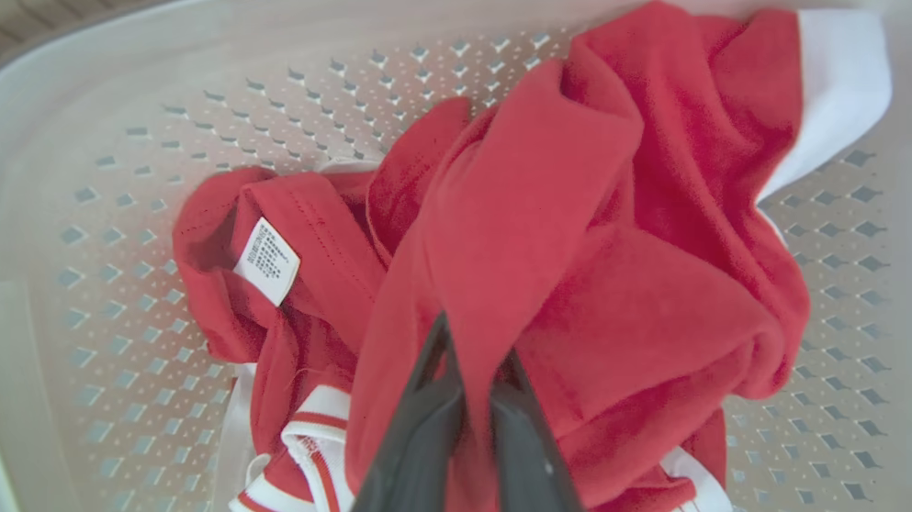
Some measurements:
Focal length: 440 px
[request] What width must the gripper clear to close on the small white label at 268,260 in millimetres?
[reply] 26 millimetres
